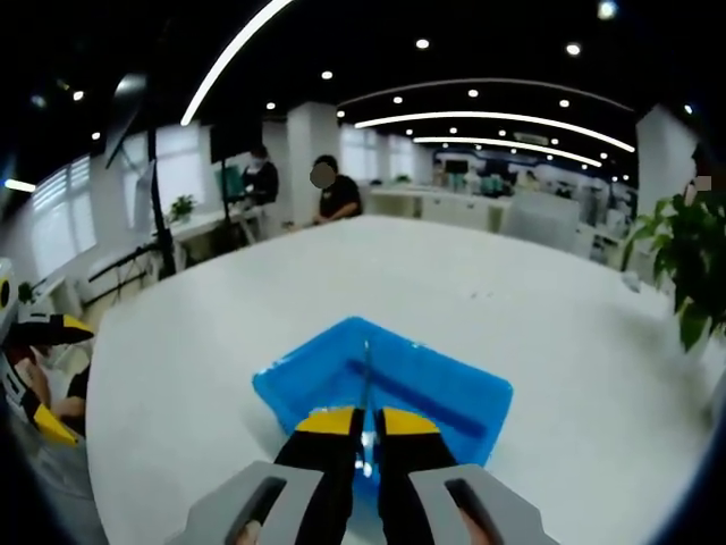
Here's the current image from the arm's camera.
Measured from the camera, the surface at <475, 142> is 399.0 cm away.
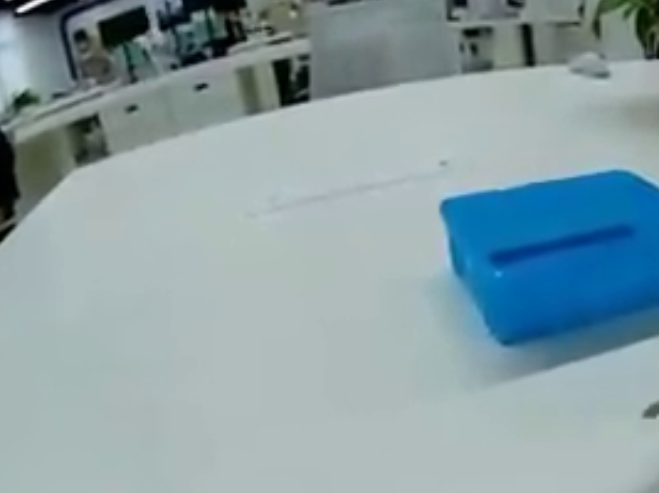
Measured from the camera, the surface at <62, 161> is 322.5 cm away.
